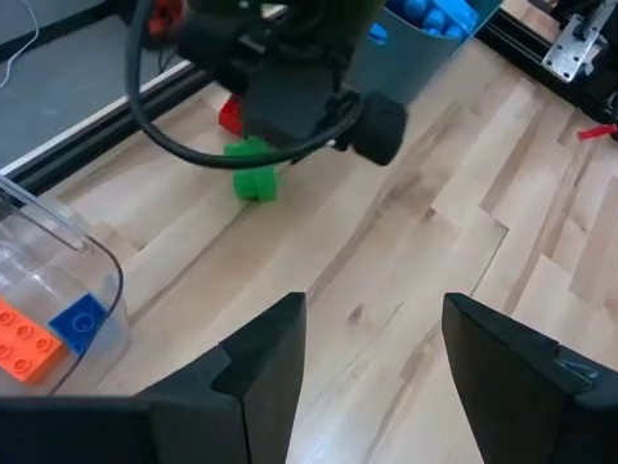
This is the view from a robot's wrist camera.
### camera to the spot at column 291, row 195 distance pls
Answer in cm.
42.5 centimetres

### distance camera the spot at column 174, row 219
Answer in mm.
388 millimetres

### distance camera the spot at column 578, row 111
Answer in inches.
23.2 inches

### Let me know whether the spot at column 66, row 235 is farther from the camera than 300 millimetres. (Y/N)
Y

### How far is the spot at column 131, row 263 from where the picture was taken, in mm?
363 millimetres

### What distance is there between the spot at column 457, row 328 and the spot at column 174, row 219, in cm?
33.6 centimetres

